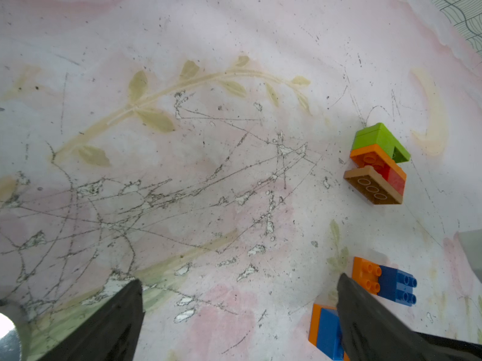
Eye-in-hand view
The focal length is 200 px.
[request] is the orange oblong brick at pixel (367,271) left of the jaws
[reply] No.
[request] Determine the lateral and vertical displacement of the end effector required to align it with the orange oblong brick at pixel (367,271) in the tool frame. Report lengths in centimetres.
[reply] Move the gripper 13.8 centimetres to the right and 9.9 centimetres down.
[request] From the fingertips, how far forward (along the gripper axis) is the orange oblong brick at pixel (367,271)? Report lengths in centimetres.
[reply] Close to 9.2 centimetres.
